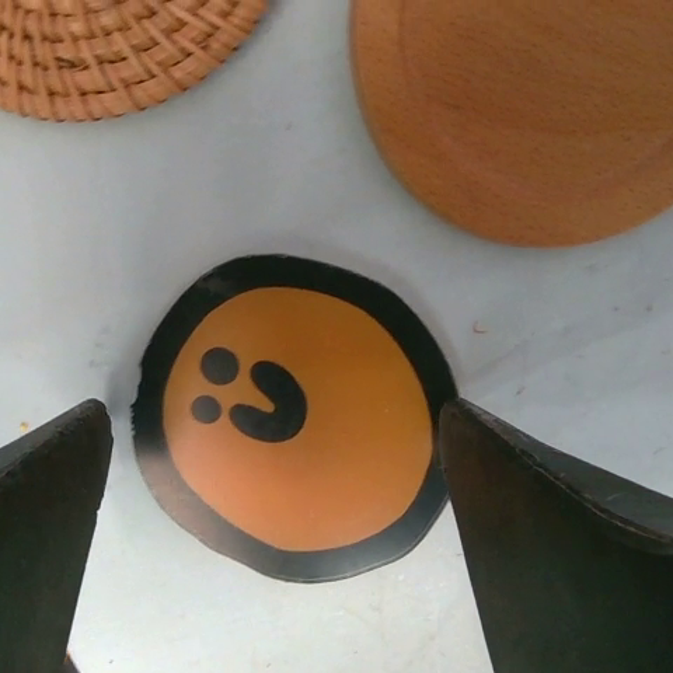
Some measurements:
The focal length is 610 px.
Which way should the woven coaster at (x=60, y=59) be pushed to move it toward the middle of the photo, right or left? right
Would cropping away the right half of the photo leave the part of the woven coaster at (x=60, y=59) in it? yes
